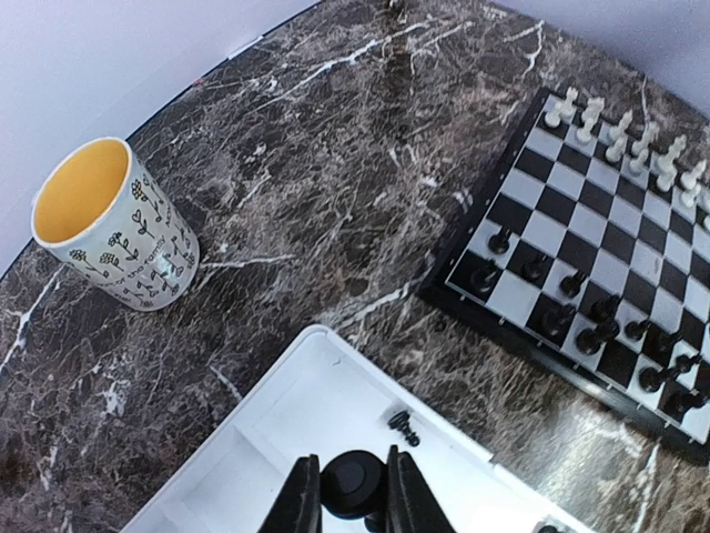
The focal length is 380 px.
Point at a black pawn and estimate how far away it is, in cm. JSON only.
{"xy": [499, 243], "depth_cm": 26.0}
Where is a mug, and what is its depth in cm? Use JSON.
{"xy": [104, 217], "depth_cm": 18.7}
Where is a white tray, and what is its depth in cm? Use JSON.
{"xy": [324, 402], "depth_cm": 24.3}
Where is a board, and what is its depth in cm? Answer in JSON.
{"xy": [575, 208], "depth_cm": 27.5}
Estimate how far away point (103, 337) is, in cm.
28.2
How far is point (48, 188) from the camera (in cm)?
21.0
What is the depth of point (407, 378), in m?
0.249
